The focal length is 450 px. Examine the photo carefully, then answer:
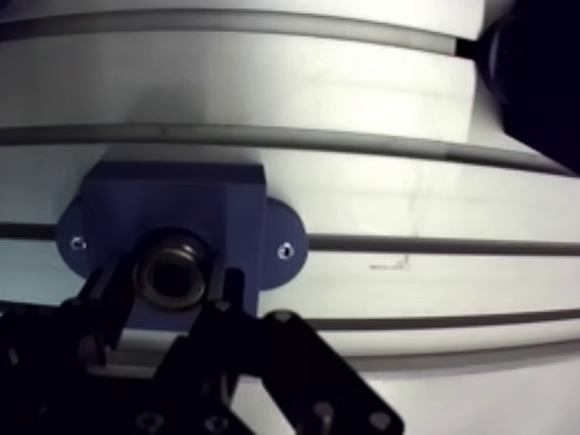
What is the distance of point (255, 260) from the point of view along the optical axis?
18.5 cm

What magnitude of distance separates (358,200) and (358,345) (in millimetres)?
90

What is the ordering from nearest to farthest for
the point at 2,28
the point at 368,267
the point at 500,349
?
the point at 2,28
the point at 368,267
the point at 500,349

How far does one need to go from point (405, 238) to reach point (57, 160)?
0.18 metres

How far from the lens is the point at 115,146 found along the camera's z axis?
0.18 m

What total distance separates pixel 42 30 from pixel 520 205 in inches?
9.96

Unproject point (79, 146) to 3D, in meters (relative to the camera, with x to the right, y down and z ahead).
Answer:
(-0.094, -0.033, 0.181)

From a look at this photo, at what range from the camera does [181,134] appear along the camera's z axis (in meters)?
0.19

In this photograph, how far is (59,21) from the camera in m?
0.16

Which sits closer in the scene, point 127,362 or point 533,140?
point 533,140

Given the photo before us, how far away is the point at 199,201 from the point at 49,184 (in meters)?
0.08

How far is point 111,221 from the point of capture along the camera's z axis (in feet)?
0.56

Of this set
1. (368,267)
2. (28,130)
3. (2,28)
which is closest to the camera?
(2,28)

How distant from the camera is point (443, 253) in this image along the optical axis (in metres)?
0.23

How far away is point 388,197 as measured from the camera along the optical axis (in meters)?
0.21

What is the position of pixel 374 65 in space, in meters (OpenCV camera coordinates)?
(0.037, -0.065, 0.181)

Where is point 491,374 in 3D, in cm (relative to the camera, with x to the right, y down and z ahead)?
(13.2, 9.9, 25.3)

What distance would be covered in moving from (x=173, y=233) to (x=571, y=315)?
26.9 centimetres

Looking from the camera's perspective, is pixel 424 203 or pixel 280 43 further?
pixel 424 203

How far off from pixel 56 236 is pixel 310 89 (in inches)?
5.63

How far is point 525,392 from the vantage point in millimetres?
268

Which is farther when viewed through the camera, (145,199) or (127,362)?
(127,362)

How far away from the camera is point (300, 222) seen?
0.20m
